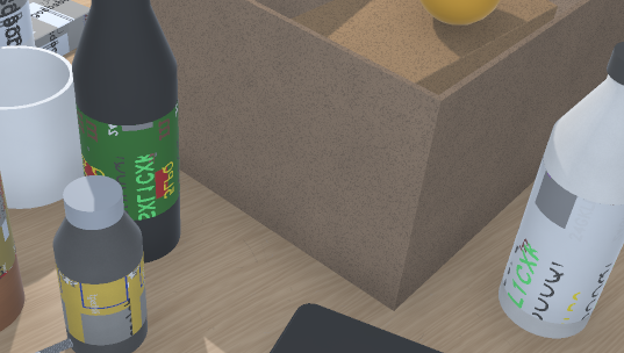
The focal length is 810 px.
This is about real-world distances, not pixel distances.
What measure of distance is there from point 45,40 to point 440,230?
0.40 m

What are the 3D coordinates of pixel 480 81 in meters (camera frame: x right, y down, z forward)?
(0.098, -0.055, 0.469)

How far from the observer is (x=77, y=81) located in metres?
0.48

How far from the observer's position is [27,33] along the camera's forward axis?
0.64m

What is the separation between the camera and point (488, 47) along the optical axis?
0.68m

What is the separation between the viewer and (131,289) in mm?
470

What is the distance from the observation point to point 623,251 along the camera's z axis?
610 mm

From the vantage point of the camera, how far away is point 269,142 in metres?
0.55

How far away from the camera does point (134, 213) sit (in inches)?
20.86

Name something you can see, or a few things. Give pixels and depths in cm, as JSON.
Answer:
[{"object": "bottle", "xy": [128, 83], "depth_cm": 47.1}, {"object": "mug", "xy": [33, 129], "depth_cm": 55.5}]

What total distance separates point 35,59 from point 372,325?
0.31 m

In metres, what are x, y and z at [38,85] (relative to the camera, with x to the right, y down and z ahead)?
(-0.200, -0.067, 0.617)

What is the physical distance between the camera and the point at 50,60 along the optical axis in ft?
1.97

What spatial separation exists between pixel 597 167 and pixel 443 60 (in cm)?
23.0
